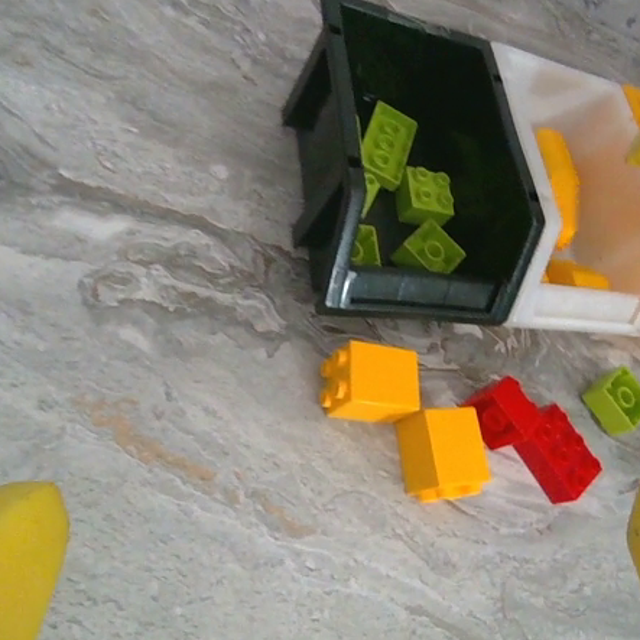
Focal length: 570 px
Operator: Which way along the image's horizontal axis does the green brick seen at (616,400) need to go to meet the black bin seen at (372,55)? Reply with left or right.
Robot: Left.
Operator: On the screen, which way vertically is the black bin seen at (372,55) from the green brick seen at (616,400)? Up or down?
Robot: Up.
